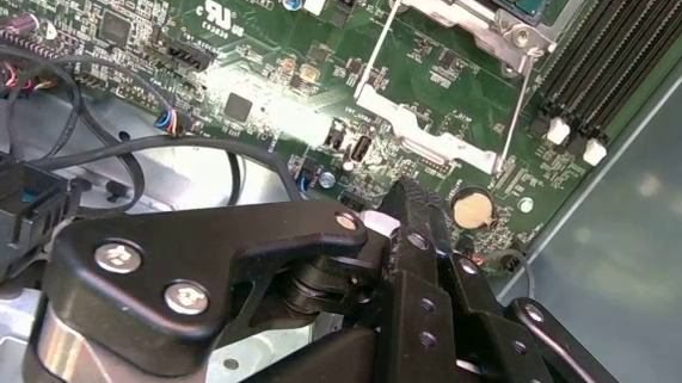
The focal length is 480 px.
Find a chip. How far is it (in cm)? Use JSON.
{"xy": [115, 28], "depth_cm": 20.0}
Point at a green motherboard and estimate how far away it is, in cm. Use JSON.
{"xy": [269, 75], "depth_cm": 20.9}
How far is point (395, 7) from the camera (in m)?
0.189
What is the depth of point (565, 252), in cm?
22.5
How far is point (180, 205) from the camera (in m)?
0.258
